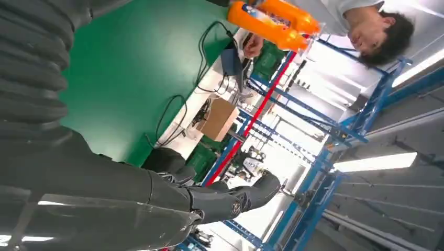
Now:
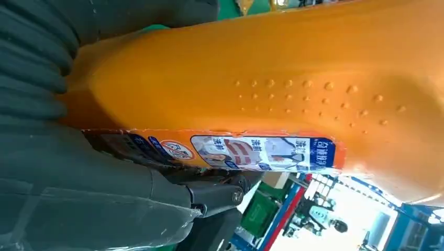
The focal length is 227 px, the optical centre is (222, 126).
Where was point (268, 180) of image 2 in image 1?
[210, 133]
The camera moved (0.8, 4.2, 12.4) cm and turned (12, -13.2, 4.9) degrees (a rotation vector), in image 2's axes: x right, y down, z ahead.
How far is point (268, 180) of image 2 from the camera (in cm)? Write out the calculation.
In image 1: (210, 133)
Lens distortion: small
Corrected for the turn = (210, 133) rotated by (-12, 13.2, -4.9) degrees = (266, 181)
Parallax in x = 266 - 268 = -2 px, too small to triangulate
Depth ≈ 99.7 cm
